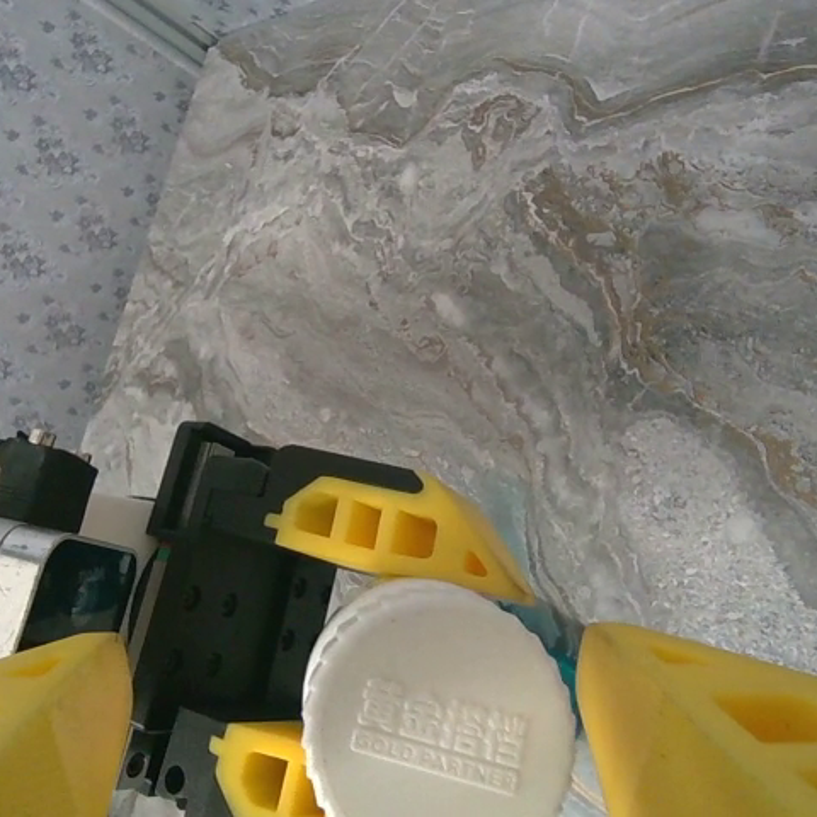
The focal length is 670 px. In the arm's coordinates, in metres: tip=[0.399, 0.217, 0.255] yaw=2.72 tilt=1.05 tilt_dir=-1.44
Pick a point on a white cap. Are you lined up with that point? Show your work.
White cap: pixel (436, 707)
Going straight down, the gripper lands at: (400, 661)
Offset right in the image ≈ 0.003 m
Offset up in the image ≈ -0.006 m
Image right, in the arm's axes = (cos(yaw), sin(yaw)) = (cos(2.72), sin(2.72)) = (-0.912, 0.409)
Image up, in the arm's axes = (-sin(yaw), cos(yaw)) = (-0.409, -0.912)
Move = offset right * image right + offset up * image up = 0.003 * (-0.912, 0.409) + (-0.006) * (-0.409, -0.912) = (0.000, 0.007) m
Target = tip + move = (0.399, 0.217) + (0.000, 0.007) = (0.399, 0.224) m
Length of the move = sqrt(0.000^2 + 0.007^2) = 0.007 m
Lined up (within 0.02 m)? 0.007 < 0.02, so yes
